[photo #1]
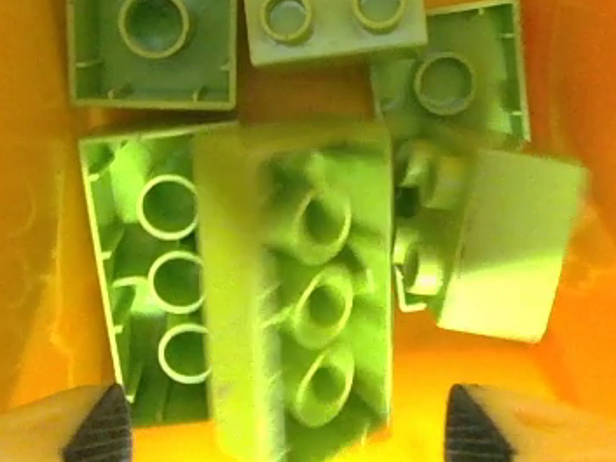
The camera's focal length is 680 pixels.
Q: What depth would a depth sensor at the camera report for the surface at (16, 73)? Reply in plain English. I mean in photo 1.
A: 107mm or so.
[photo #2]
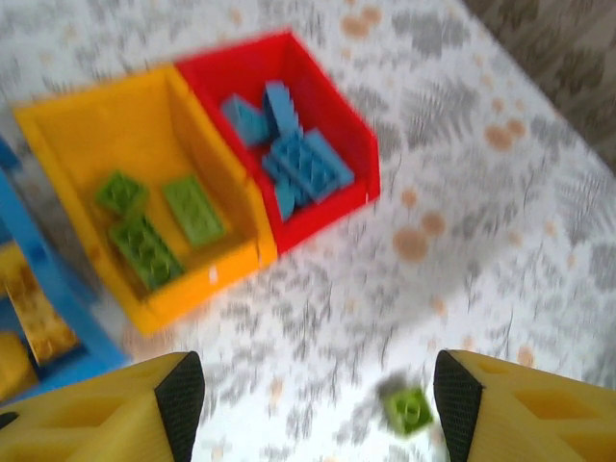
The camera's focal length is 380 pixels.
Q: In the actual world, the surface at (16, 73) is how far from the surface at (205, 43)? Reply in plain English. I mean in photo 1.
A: It comes to 36mm.
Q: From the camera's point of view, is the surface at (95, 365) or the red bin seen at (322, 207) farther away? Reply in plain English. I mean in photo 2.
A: I think the red bin seen at (322, 207).
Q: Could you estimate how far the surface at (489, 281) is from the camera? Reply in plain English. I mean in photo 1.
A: Looks like 116mm.
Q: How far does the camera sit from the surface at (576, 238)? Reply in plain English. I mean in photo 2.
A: Maybe 456mm.
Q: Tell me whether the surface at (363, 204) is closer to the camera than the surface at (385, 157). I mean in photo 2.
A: Yes
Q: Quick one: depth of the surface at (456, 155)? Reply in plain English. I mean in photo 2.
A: Roughly 456mm from the viewpoint.
